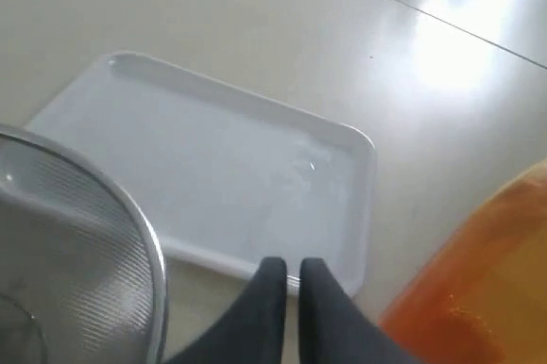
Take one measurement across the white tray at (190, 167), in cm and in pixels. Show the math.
Physical size ≈ 26.8 cm
Edges: (38, 114), (369, 228)
Size in the image = √((369 − 38)² + (228 − 114)²) = 350 px
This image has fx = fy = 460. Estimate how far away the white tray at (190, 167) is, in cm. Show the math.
Depth = focal length × physical size / size in the image = 460 × 26.8 / 350 = 35.2 cm
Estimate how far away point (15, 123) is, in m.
0.348
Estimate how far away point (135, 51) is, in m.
0.447
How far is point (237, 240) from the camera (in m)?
0.317
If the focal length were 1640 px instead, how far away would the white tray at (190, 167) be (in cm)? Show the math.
Depth = focal length × physical size / size in the image = 1640 × 26.8 / 350 = 125.6 cm
